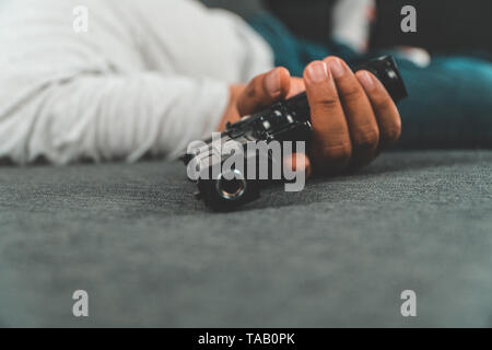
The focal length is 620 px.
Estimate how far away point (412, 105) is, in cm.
62.8
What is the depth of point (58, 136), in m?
0.620
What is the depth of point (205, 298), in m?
0.302
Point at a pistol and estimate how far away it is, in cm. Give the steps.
Pixel: (265, 132)
Opposite edges: (197, 185), (396, 65)
Apparent span = sqrt((396 - 197)^2 + (185 - 65)^2) = 232 px
Actual span: about 16.0 cm
Distance = focal length * actual span / apparent span = 620 * 16.0 / 232 = 42.8 cm
